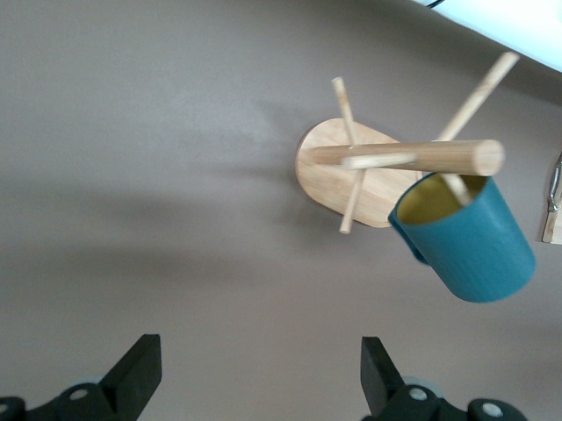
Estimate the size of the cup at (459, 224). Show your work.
True size ≈ 11.2 cm
Endpoints: (424, 177), (510, 293)
Size in the image = √((510 - 424)² + (293 - 177)²) = 144 px
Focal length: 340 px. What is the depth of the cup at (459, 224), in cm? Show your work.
Depth = focal length × true size / size in the image = 340 × 11.2 / 144 = 26.4 cm
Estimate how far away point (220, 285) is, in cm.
48.0
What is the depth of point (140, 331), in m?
0.456
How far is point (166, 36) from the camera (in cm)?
40.6
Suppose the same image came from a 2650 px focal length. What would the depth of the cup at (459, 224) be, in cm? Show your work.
Depth = focal length × true size / size in the image = 2650 × 11.2 / 144 = 206.1 cm
